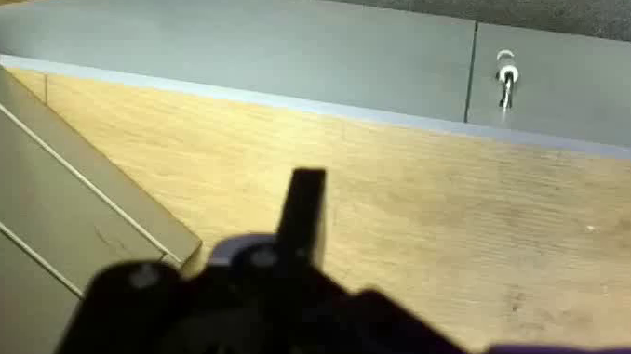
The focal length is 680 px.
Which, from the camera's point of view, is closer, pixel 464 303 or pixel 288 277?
pixel 288 277

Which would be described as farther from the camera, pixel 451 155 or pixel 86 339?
pixel 451 155

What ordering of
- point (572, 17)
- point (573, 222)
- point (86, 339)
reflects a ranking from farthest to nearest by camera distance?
point (572, 17), point (573, 222), point (86, 339)

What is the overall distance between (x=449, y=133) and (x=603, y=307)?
0.217 meters

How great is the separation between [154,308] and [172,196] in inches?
23.14

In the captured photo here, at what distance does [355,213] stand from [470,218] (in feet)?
0.353

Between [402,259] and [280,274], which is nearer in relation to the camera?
[280,274]

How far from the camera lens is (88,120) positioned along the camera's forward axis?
673 millimetres

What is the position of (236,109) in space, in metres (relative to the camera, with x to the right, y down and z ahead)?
(-0.072, -0.063, 0.635)

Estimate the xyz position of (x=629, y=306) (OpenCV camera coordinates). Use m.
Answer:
(0.288, 0.119, 0.613)

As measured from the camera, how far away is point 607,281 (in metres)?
0.611

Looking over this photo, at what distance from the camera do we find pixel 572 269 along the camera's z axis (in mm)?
615

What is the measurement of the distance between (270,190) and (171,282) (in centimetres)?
54.2

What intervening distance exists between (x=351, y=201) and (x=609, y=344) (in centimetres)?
27.6

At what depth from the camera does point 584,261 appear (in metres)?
0.610

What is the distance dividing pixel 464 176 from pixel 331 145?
124 mm

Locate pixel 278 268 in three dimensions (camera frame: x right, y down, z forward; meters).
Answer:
(-0.006, 0.015, 0.116)

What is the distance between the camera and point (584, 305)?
623 mm

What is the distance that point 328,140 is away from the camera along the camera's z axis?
24.68 inches

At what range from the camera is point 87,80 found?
660mm

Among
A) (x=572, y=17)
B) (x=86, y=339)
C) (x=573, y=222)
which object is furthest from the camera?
(x=572, y=17)

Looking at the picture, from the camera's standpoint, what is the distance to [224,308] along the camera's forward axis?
0.115 meters

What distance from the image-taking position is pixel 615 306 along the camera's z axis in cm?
61.7
